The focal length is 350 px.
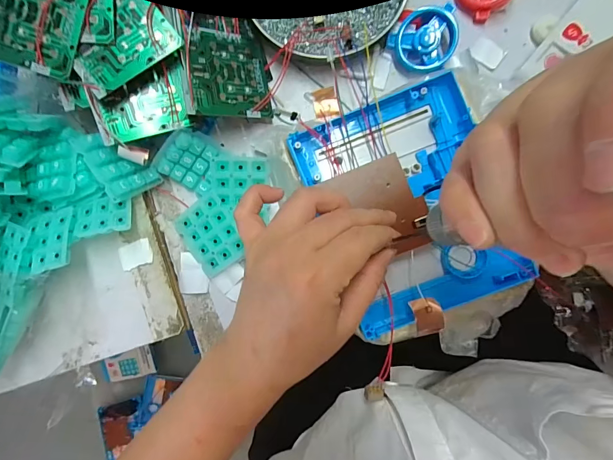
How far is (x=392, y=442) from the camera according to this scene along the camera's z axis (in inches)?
9.23

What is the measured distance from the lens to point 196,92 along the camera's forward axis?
0.260 meters

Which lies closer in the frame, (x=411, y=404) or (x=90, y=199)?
(x=411, y=404)

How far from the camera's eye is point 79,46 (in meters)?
0.233

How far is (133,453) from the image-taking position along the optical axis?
0.763ft

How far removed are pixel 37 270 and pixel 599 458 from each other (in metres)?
0.371

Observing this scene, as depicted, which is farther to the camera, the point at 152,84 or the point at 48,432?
the point at 48,432

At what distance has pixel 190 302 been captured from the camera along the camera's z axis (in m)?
0.304

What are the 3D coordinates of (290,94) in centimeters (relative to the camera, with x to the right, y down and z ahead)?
(-1.5, -12.1, 31.1)

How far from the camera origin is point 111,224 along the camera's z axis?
0.267 m

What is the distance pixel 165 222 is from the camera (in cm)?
30.4

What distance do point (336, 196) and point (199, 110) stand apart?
0.405 ft

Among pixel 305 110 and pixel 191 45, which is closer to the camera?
pixel 191 45

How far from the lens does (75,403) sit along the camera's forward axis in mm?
889

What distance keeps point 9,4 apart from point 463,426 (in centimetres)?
40.6

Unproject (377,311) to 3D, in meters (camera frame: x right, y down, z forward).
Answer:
(0.054, 0.062, 0.275)

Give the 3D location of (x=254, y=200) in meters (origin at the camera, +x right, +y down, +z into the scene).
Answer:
(-0.035, -0.019, 0.230)

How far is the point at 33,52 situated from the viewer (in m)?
0.225

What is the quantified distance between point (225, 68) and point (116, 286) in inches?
8.02

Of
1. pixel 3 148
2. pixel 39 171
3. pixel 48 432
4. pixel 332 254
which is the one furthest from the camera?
pixel 48 432

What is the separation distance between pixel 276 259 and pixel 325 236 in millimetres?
32

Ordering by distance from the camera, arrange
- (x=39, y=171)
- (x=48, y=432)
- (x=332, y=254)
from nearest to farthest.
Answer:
(x=332, y=254) → (x=39, y=171) → (x=48, y=432)

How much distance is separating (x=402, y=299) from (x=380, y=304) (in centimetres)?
1.7
